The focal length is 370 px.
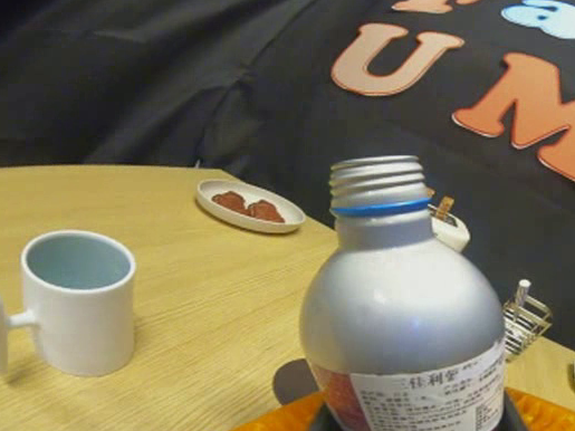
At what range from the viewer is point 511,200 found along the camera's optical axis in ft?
2.248

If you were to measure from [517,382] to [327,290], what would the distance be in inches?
19.84

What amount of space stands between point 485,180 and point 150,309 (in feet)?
2.325

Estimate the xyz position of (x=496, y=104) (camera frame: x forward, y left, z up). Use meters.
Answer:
(0.686, -0.434, 0.305)

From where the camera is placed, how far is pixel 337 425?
12.1cm

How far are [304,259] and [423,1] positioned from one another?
0.794 m

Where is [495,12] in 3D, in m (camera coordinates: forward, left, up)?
(0.661, -0.429, 0.602)

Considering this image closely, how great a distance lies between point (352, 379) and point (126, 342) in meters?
0.217

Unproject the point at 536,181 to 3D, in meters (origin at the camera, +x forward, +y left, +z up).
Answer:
(0.652, -0.521, 0.104)

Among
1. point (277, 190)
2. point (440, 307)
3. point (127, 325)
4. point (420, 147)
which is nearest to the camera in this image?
point (440, 307)

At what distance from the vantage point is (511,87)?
66.3cm

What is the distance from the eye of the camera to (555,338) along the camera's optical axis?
639 millimetres

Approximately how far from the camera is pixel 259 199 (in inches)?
29.26

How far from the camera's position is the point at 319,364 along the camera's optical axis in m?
0.099

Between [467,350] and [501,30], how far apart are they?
2.976 feet

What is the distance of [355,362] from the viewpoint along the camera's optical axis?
88mm

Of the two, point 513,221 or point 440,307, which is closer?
point 440,307

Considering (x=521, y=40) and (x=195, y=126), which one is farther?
(x=195, y=126)

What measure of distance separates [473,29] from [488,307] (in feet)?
2.930

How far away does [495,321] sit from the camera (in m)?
0.088

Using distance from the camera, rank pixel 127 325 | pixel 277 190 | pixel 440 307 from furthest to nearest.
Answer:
1. pixel 277 190
2. pixel 127 325
3. pixel 440 307

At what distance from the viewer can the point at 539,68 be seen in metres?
0.622

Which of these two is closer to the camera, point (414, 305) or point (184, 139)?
point (414, 305)
